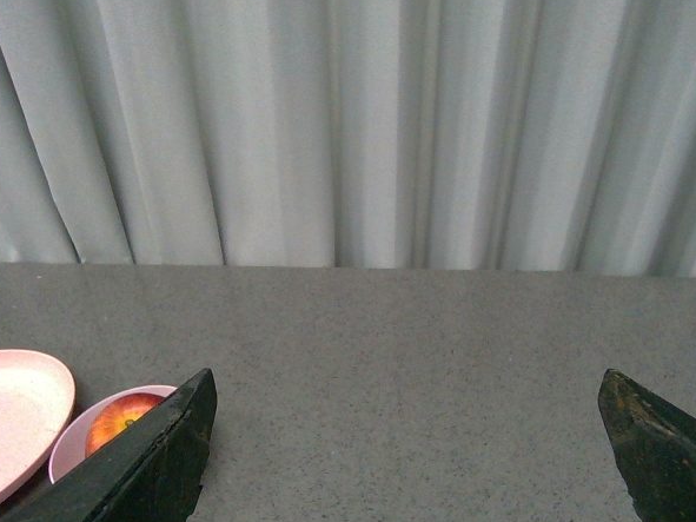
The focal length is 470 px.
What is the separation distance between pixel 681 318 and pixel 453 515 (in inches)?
17.19

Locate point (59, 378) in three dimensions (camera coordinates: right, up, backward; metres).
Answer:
(-0.301, -0.123, -0.490)

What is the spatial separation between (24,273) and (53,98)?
285mm

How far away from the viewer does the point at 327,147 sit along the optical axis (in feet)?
2.117

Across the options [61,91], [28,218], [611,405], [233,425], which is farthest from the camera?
[28,218]

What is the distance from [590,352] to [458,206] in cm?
27.0

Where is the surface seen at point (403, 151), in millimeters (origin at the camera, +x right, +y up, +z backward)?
(76, 149, -642)

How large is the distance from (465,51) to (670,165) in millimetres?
322

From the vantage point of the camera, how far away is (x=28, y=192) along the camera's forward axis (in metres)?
0.682

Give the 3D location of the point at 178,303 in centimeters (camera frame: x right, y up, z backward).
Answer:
(-23.2, -5.8, -64.6)

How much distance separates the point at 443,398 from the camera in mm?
479

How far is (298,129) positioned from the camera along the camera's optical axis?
0.619 metres

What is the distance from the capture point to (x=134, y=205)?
27.82 inches

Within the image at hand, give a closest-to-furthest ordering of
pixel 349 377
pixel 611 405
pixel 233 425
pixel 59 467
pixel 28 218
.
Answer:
pixel 611 405, pixel 59 467, pixel 233 425, pixel 349 377, pixel 28 218

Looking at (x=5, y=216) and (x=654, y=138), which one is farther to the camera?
(x=5, y=216)

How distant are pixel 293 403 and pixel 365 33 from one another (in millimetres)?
441

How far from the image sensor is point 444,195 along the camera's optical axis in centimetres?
69.2

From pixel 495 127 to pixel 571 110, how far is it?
10.1cm

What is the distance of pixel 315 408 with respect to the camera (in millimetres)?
473

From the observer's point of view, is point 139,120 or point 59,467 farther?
point 139,120

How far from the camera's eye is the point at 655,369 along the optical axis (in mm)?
512

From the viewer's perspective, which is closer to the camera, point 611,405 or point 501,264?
point 611,405

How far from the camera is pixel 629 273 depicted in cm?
71.3
